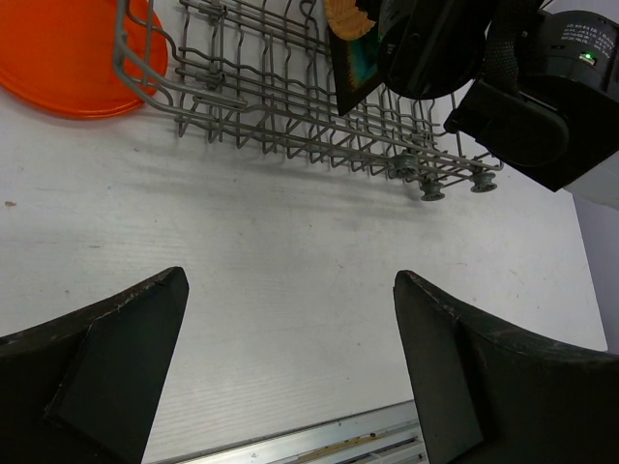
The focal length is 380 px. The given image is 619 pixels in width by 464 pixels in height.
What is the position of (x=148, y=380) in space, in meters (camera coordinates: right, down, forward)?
(-0.047, 0.044, 0.116)

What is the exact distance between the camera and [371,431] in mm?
402

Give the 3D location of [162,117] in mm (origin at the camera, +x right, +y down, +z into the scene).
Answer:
(-134, -113, 360)

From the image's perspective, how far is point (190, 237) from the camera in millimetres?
351

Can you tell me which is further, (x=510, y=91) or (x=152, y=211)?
(x=152, y=211)

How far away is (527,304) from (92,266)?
584 mm

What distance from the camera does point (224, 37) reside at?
1.339 feet

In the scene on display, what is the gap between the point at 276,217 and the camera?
39.9 cm

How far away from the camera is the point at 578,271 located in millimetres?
662

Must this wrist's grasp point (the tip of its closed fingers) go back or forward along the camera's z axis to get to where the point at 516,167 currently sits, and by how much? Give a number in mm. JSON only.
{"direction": "forward", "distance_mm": 63}

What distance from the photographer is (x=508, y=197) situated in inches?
23.87

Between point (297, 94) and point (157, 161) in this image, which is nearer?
point (157, 161)

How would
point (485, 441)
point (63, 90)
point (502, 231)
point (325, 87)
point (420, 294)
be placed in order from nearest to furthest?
point (485, 441) → point (420, 294) → point (63, 90) → point (325, 87) → point (502, 231)

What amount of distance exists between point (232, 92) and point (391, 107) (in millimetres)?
223

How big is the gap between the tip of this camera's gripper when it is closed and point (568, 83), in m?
0.153

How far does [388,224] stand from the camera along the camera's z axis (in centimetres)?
47.2

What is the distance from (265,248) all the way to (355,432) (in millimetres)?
212

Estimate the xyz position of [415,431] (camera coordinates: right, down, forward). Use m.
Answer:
(0.129, 0.223, 0.428)

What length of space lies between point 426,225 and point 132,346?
453mm

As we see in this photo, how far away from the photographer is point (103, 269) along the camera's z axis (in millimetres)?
312

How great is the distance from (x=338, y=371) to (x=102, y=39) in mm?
392

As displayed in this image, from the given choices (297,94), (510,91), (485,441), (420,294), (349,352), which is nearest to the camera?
(485,441)

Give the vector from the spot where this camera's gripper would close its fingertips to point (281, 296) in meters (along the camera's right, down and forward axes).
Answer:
(-0.015, 0.044, 0.234)

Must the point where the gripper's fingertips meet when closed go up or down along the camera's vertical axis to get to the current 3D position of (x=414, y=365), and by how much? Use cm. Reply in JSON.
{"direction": "down", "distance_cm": 2.6}

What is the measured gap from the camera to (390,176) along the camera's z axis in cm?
48.4

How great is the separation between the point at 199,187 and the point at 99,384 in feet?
0.962

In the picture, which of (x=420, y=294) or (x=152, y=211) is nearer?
(x=420, y=294)
